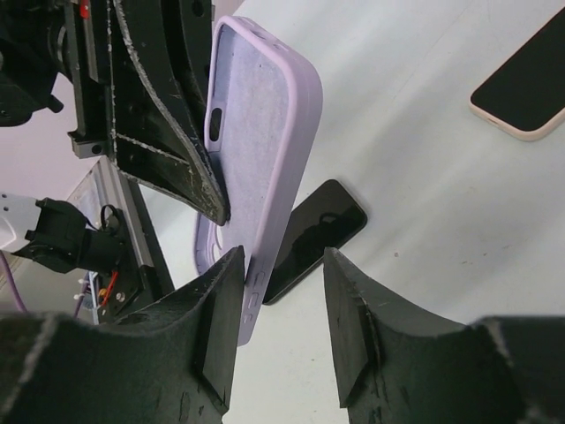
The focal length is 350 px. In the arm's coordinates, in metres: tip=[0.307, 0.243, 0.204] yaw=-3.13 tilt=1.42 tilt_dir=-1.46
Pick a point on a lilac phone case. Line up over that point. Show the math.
Lilac phone case: pixel (266, 88)
Spot straight below the gripper: (283, 253)
Offset right in the image ≈ 0.022 m, ignoring height (the point only appears left of the landing spot because of the viewpoint)
Offset up in the image ≈ 0.046 m
Image right, in the arm's axes = (cos(yaw), sin(yaw)) = (cos(-3.13), sin(-3.13)) = (-1.000, -0.012)
Image up, in the arm's axes = (-sin(yaw), cos(yaw)) = (0.012, -1.000)
Move = offset right * image right + offset up * image up = 0.022 * (-1.000, -0.012) + 0.046 * (0.012, -1.000) = (-0.021, -0.046) m
Target = tip + move = (0.307, 0.243) + (-0.021, -0.046) = (0.286, 0.197) m
Distance to move = sqrt((-0.021)^2 + (-0.046)^2) = 0.051 m
Lined up before moving (within 0.02 m)? 0.051 >= 0.02, so no
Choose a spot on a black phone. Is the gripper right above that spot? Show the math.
Black phone: pixel (328, 218)
Spot straight below the gripper: (283, 253)
Offset right in the image ≈ -0.061 m, ignoring height (the point only appears right of the landing spot because of the viewpoint)
Offset up in the image ≈ 0.115 m
Image right, in the arm's axes = (cos(yaw), sin(yaw)) = (cos(-3.13), sin(-3.13)) = (-1.000, -0.012)
Image up, in the arm's axes = (-sin(yaw), cos(yaw)) = (0.012, -1.000)
Move = offset right * image right + offset up * image up = -0.061 * (-1.000, -0.012) + 0.115 * (0.012, -1.000) = (0.062, -0.114) m
Target = tip + move = (0.307, 0.243) + (0.062, -0.114) = (0.369, 0.129) m
Distance to move = sqrt(0.062^2 + (-0.114)^2) = 0.130 m
Lined up (within 0.02 m)? 0.130 >= 0.02, so no
